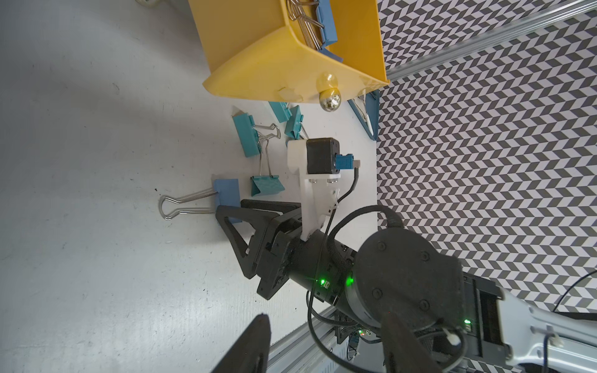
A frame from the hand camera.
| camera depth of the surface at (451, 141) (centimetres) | 74.1 |
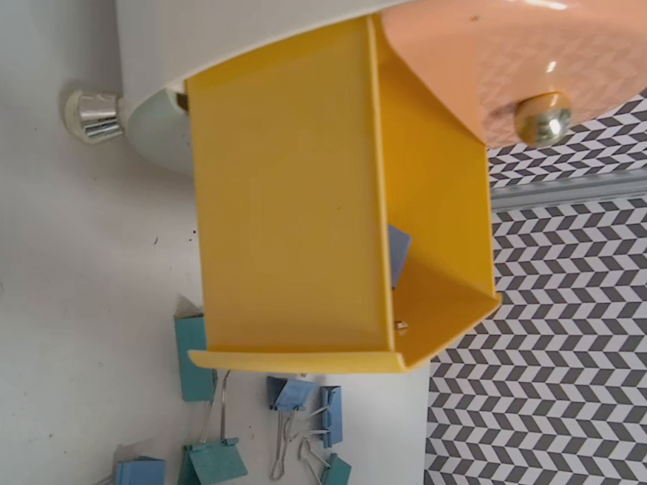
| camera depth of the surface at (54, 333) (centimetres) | 23.1 |
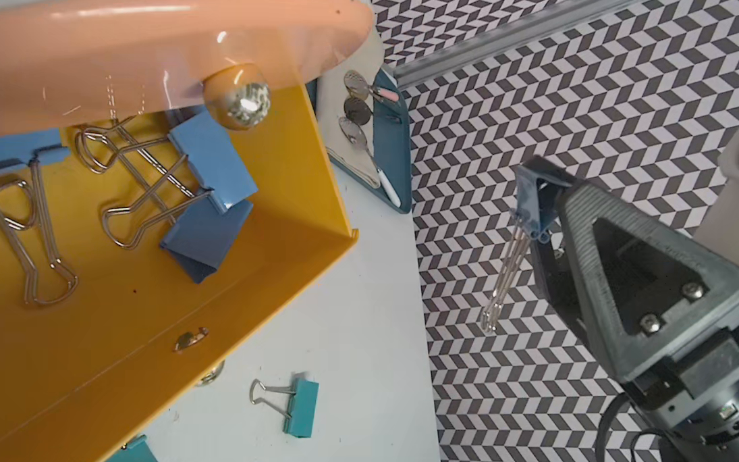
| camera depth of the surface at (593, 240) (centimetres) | 18.8 |
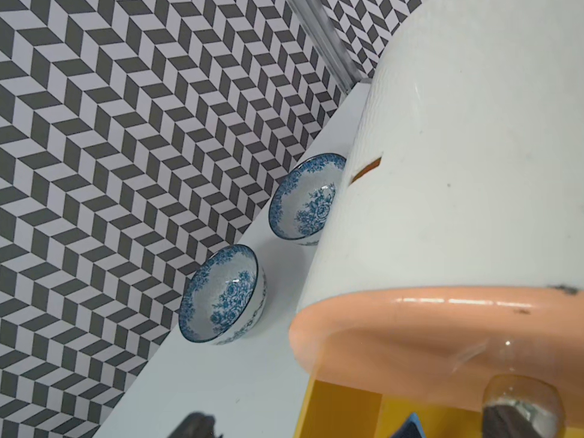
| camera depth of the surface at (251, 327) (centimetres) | 46.0 |
